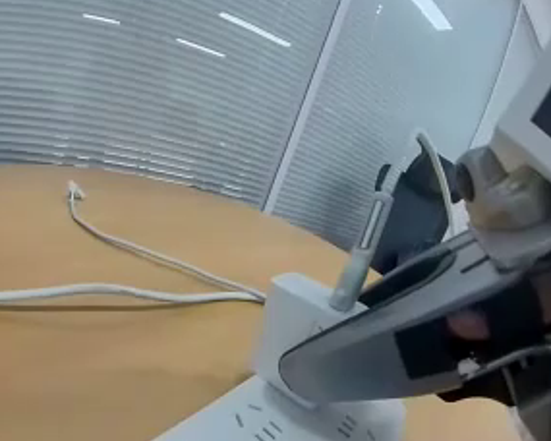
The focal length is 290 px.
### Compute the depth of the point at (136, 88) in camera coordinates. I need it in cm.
70.1

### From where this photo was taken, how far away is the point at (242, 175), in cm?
94.2

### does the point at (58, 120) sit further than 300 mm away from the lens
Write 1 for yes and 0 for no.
1

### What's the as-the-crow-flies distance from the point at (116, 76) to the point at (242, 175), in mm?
451

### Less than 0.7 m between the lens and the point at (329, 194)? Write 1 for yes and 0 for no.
0

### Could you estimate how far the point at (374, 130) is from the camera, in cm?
114.5

